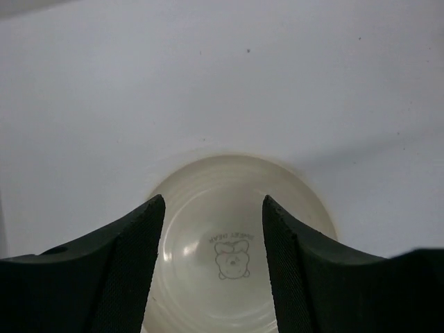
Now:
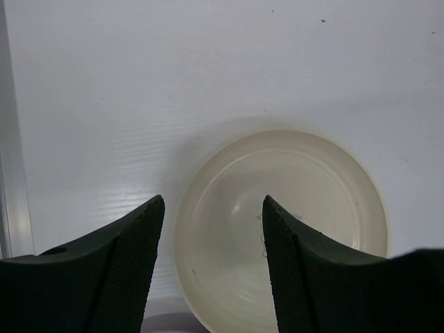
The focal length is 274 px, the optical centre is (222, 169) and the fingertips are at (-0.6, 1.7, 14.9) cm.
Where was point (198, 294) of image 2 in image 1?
[157, 323]
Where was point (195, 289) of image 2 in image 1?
[155, 318]
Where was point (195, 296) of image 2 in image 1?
[155, 325]
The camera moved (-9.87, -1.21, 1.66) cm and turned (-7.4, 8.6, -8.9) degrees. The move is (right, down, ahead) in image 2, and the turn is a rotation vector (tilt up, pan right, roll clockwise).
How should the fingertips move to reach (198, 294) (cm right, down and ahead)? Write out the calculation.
Same point in image 1: (157, 323)
Lens distortion: small
Without the rotation = (157, 323) rotated by (7.4, -8.6, 8.9) degrees = (96, 271)
Shift in x = 96 - 198 = -102 px
Pixels from centre = 96 - 222 = -126 px
Depth = (focal length * move right - pixels from centre * move ahead) / shift = (274 * (-9.87) - (-126) * 1.66) / (-102) = (-2704.38 - (-209.16)) / (-102) = -2495.22 / (-102) = 24.5 cm
Right of the camera ≈ -2.2 cm
Down from the camera ≈ 11.3 cm
From the fingertips = (right, down, depth) - fingertips = (-2.2, 11.3, 24.5) - (-0.6, 1.7, 14.9) = (-1.6, 9.6, 9.6) cm
Between the fingers? no
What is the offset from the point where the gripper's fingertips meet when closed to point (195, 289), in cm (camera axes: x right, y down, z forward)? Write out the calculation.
Same point in image 1: (155, 318)
Lens distortion: small
Without the rotation = (155, 318) rotated by (7.4, -8.6, 8.9) degrees = (95, 267)
Shift in x = 95 - 195 = -100 px
Pixels from centre = 95 - 222 = -127 px
Depth = (focal length * move right - pixels from centre * move ahead) / shift = (274 * (-9.87) - (-127) * 1.66) / (-100) = (-2704.38 - (-210.82)) / (-100) = -2493.56 / (-100) = 24.9 cm
Right of the camera ≈ -2.4 cm
Down from the camera ≈ 11.1 cm
From the fingertips = (right, down, depth) - fingertips = (-2.4, 11.1, 24.9) - (-0.6, 1.7, 14.9) = (-1.8, 9.4, 10.0) cm
Between the fingers? no
